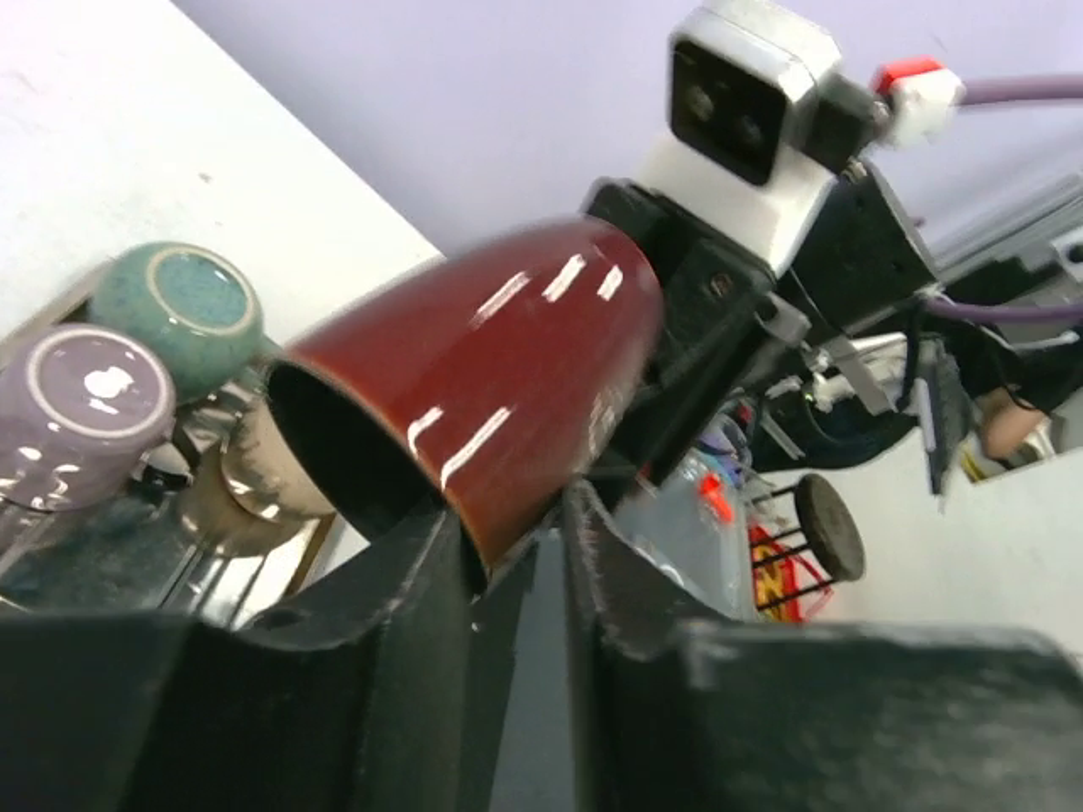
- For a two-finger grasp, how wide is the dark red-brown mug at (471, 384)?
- Approximately 2.2 in.
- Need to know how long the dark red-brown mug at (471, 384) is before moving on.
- Roughly 3.9 in.
